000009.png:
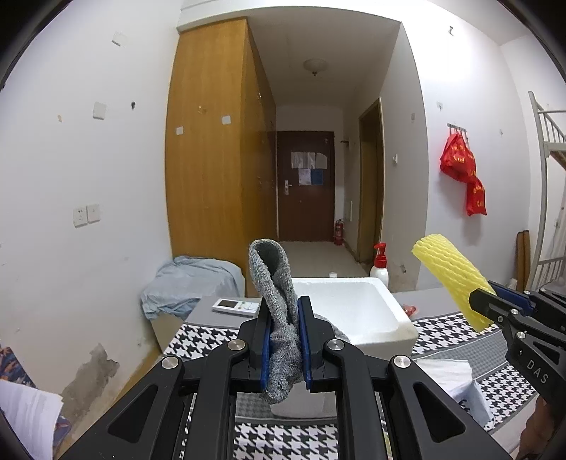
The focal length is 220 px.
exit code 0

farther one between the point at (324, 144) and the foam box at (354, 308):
the point at (324, 144)
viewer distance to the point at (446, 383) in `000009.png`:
241 mm
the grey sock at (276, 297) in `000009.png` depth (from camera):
98 mm
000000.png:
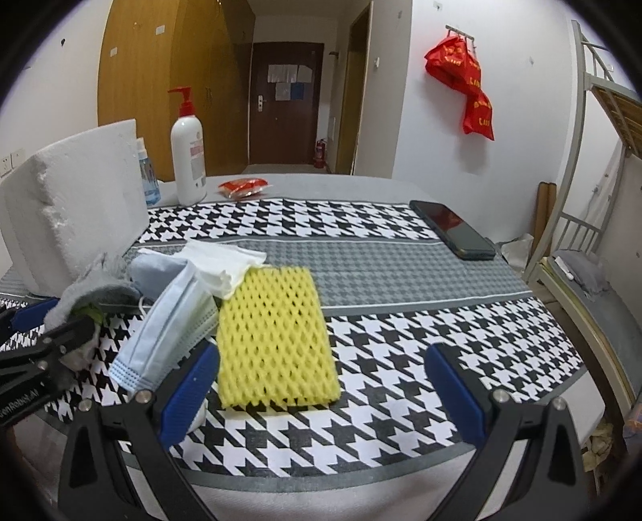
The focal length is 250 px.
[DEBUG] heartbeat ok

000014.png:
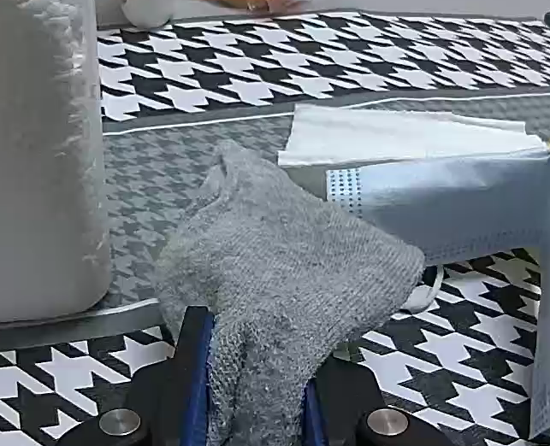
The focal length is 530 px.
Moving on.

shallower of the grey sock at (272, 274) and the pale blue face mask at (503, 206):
the grey sock
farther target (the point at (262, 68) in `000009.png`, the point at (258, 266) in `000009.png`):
the point at (262, 68) in `000009.png`
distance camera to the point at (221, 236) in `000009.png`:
1465 mm
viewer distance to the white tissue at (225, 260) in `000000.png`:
197 mm
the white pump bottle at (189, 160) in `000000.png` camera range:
304 mm
